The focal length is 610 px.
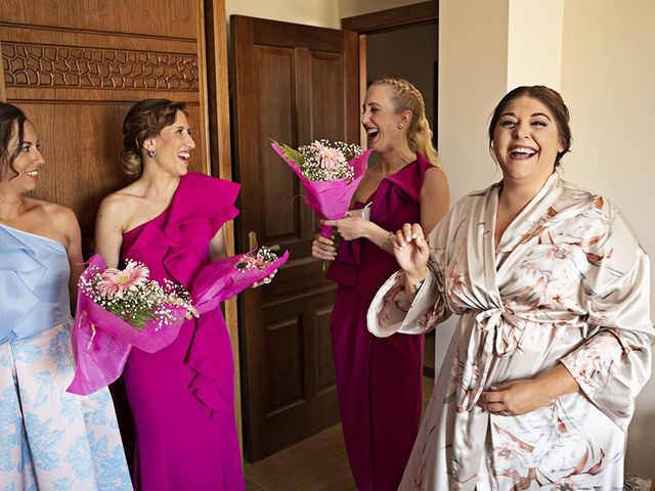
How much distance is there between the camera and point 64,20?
219 centimetres

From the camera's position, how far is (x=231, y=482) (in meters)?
2.35

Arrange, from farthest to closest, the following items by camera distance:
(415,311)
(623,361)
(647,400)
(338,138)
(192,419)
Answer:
(338,138) > (647,400) > (192,419) > (415,311) > (623,361)

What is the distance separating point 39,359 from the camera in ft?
6.13

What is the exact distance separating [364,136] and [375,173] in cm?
108

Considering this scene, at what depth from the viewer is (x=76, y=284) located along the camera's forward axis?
210 cm

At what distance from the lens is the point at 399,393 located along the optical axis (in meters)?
2.39

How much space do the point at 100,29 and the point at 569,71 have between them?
209 cm

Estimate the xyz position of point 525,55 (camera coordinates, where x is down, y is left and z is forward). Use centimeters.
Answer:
(-85, -89, 275)

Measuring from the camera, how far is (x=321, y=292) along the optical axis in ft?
11.1

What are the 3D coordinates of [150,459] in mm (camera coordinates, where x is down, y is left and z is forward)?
(753, 620, 2160)

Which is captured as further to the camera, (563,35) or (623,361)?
(563,35)

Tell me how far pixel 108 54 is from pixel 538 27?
6.10ft

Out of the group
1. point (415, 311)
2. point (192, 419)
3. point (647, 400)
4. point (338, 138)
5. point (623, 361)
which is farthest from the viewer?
point (338, 138)

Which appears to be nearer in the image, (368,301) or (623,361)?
(623,361)

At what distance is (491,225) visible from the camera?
162cm

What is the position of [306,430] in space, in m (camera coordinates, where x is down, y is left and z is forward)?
(1.02, 0.12, 3.40)

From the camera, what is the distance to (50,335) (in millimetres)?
1914

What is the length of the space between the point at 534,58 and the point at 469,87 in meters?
0.31

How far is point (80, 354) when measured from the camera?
177 centimetres

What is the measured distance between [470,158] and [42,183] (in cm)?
183

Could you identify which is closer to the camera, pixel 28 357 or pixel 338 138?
pixel 28 357

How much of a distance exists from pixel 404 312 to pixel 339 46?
6.50 ft
